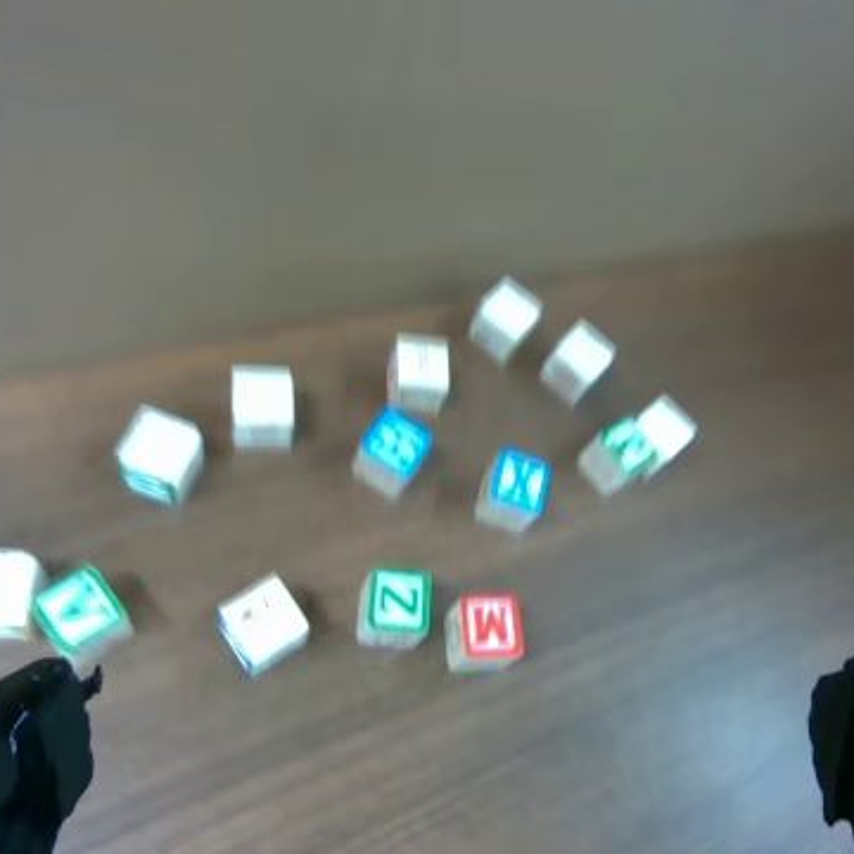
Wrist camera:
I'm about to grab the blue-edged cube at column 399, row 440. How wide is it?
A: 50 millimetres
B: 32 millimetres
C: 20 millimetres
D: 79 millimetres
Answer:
B
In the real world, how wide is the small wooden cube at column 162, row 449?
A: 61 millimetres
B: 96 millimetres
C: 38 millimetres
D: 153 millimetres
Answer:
C
